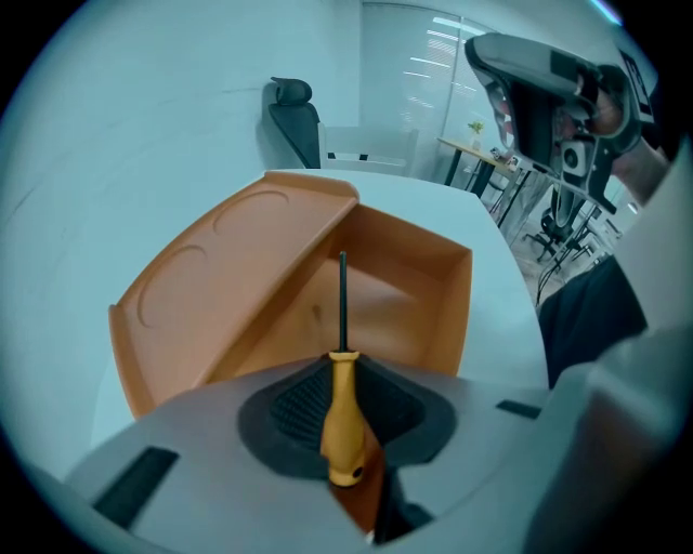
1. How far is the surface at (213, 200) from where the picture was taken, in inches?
19.3
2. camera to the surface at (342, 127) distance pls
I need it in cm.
46.3
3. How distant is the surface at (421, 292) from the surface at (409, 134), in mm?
590
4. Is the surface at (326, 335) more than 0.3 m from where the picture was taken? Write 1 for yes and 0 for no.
0
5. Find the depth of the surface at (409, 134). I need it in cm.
43.1
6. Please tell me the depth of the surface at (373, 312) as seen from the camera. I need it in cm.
15.1
